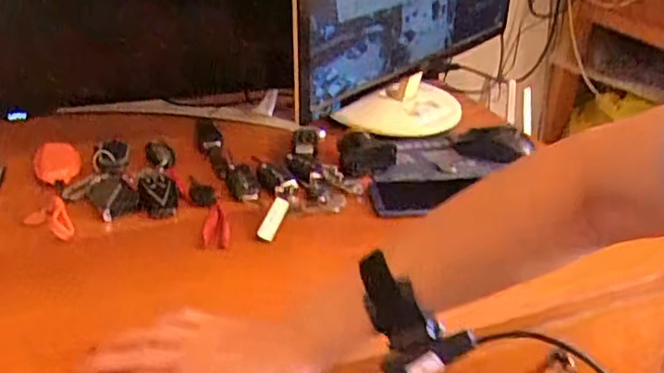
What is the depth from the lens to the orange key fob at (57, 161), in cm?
79.1
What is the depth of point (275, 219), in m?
0.699
